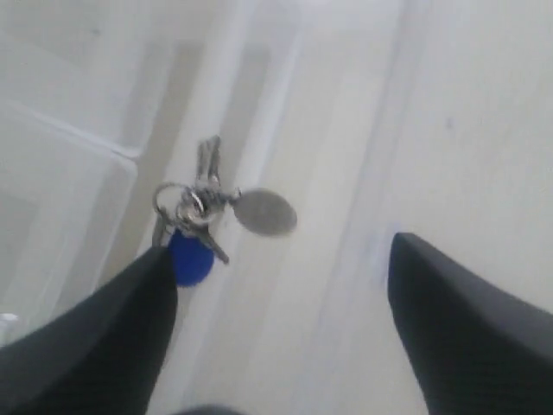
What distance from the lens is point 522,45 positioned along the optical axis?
0.930 feet

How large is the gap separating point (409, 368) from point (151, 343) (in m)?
0.060

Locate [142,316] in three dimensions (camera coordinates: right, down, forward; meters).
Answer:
(-0.030, 0.029, 0.096)

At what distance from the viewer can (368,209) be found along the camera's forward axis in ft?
0.992

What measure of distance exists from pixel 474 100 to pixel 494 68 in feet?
0.081

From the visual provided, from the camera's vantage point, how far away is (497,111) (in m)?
0.281

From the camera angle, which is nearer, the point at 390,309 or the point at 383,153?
the point at 390,309

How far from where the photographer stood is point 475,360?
6.6 centimetres

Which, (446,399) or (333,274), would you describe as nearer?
(446,399)

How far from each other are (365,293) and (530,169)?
12.8cm

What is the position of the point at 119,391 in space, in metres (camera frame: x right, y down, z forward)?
(-0.030, 0.039, 0.084)

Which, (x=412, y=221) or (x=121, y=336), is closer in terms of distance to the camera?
(x=121, y=336)

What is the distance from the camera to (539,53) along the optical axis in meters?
0.277

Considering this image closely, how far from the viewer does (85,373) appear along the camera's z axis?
0.227 feet

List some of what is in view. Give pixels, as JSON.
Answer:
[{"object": "grey disc", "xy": [266, 213]}, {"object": "keys", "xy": [200, 203]}, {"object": "drawer", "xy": [327, 104]}]

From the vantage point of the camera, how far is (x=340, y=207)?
0.312 meters

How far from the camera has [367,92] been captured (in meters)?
0.327

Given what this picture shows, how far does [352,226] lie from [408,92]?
10.6cm
